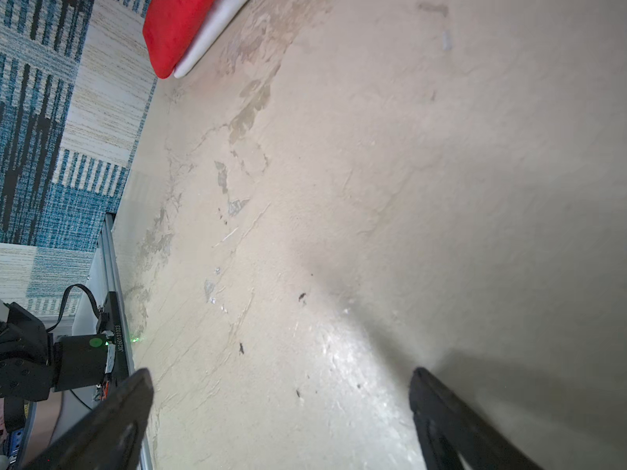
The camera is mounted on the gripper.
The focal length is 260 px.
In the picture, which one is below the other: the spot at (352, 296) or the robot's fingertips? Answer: the robot's fingertips
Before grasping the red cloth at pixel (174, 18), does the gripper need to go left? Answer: yes
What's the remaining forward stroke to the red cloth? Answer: 26.8 centimeters
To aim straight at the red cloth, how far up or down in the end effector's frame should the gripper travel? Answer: 14.9 centimeters up
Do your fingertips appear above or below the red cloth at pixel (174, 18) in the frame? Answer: below
